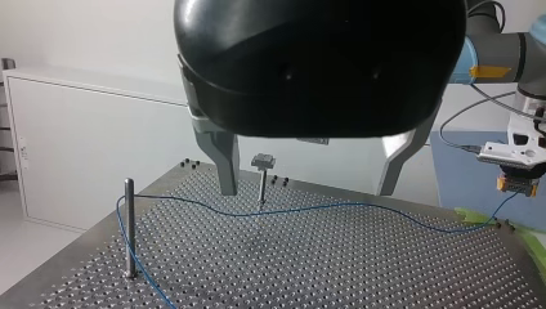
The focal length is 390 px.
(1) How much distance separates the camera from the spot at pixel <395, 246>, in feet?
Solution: Measured from the camera, the spot at pixel <395, 246> is 2.5 ft away.
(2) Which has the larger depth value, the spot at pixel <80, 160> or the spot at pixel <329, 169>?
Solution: Comparing the spot at pixel <80, 160> with the spot at pixel <329, 169>, the object at greater depth is the spot at pixel <80, 160>.
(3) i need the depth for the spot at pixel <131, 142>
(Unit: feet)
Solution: The distance between the camera and the spot at pixel <131, 142> comes out to 5.2 ft.
